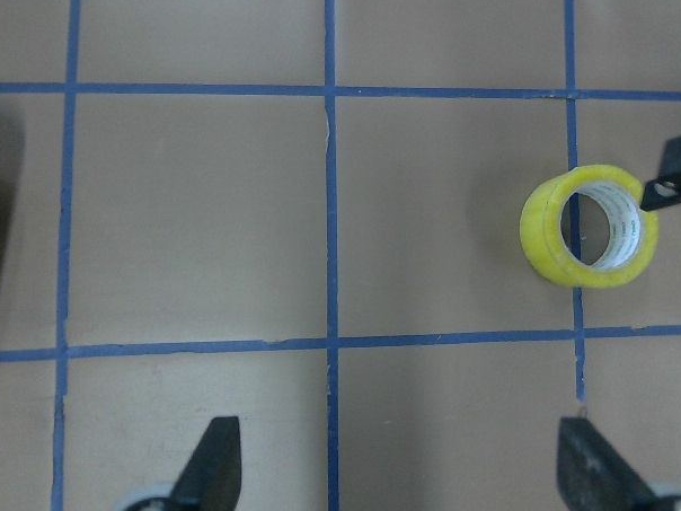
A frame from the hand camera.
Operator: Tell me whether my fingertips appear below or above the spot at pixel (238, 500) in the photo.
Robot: Above
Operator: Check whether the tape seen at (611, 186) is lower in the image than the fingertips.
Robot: No
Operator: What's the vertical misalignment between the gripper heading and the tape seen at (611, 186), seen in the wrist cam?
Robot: 72 mm up
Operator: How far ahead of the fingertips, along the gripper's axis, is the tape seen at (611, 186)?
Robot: Approx. 333 mm
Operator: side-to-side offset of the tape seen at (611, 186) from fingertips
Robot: 221 mm to the right
